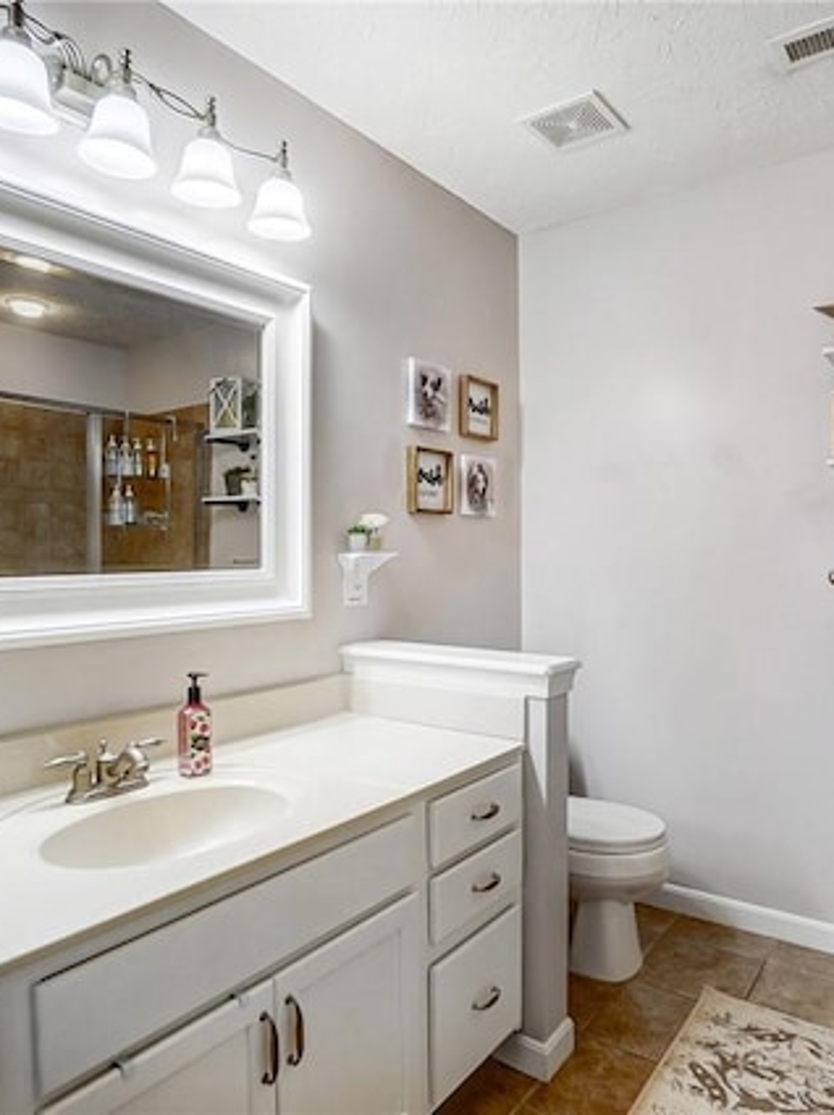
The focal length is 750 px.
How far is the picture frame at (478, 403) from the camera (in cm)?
267.0
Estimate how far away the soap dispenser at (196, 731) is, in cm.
152.4
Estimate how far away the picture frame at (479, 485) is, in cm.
268.6
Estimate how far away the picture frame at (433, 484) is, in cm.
243.6
